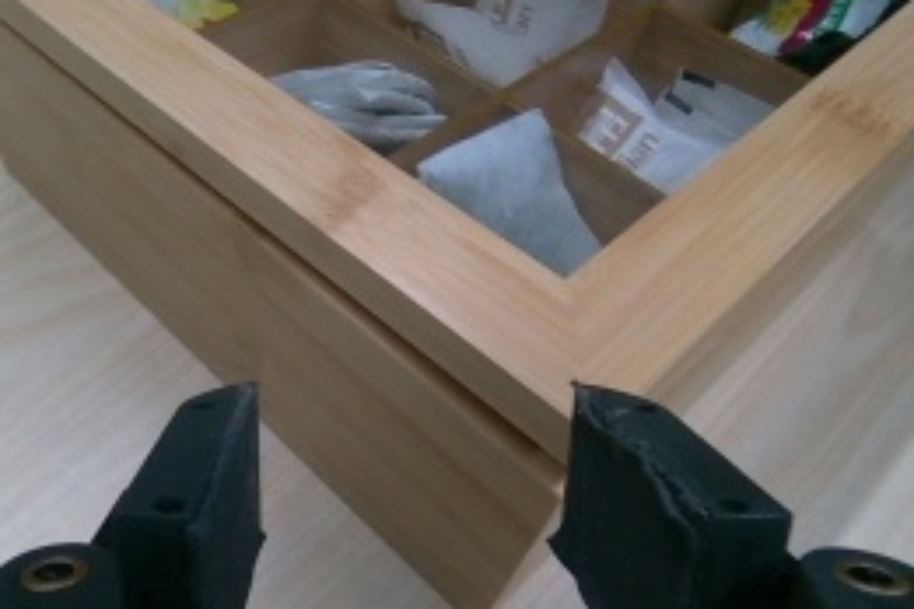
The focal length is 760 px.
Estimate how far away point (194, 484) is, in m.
0.080
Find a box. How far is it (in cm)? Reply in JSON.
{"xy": [334, 288], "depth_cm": 15.4}
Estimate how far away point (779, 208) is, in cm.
14.8
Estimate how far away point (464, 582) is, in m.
0.181
